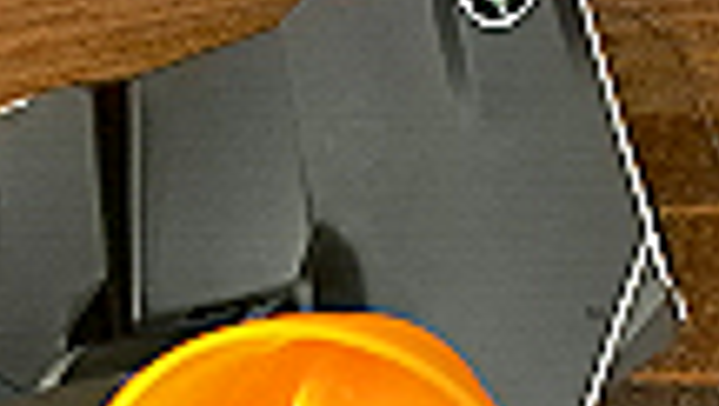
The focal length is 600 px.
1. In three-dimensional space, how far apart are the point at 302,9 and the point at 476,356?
298 mm
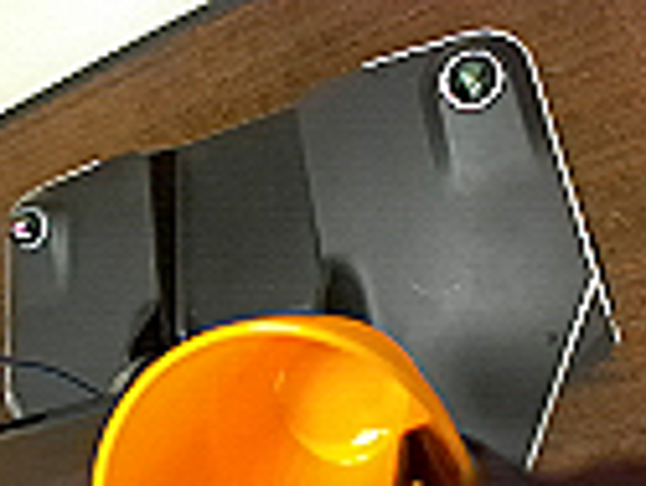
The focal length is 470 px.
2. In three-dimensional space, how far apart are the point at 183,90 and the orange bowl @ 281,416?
762 mm
